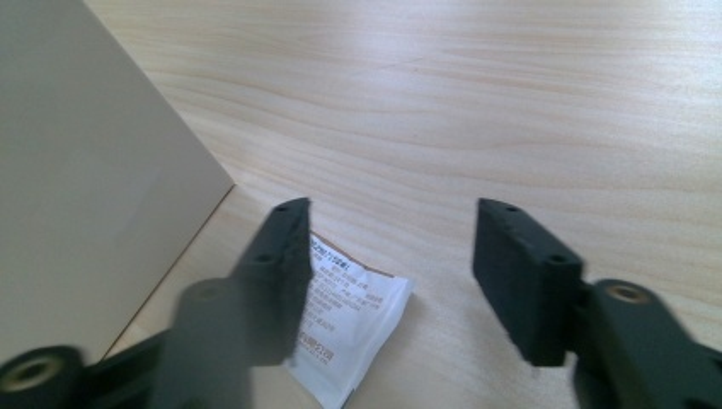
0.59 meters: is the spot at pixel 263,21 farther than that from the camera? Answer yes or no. no
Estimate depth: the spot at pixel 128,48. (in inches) 12.3 inches
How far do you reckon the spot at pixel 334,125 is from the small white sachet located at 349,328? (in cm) 10.8 centimeters
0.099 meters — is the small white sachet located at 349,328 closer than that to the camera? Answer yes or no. no
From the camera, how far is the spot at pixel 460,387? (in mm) 115 millimeters
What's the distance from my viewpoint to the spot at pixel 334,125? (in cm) 19.5 centimeters
